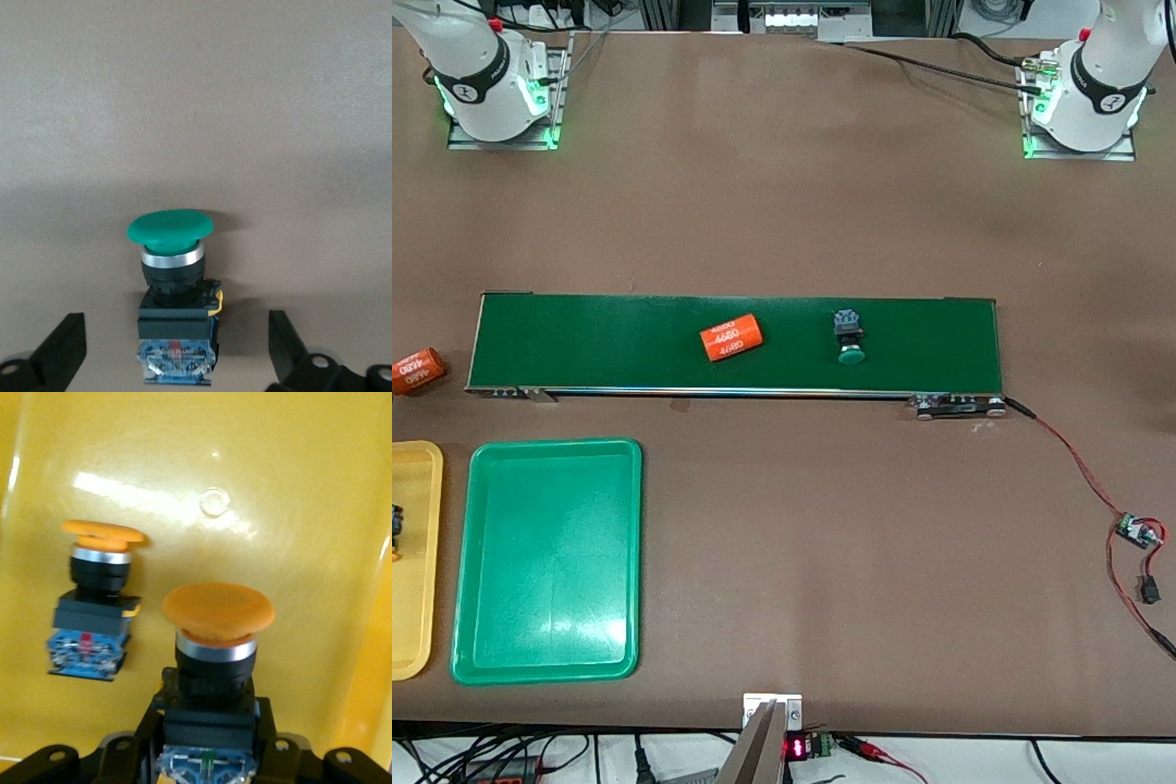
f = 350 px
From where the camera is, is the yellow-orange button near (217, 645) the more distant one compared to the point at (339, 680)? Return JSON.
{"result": false}
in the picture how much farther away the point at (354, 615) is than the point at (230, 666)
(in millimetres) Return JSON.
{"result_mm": 90}
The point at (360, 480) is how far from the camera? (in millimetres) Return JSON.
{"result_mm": 200}
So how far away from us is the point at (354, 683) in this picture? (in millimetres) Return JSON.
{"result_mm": 213}
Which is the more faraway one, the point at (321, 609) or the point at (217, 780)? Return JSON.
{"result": "point at (321, 609)"}
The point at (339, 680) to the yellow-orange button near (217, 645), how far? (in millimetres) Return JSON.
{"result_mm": 134}
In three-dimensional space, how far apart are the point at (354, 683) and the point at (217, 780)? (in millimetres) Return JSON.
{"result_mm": 124}
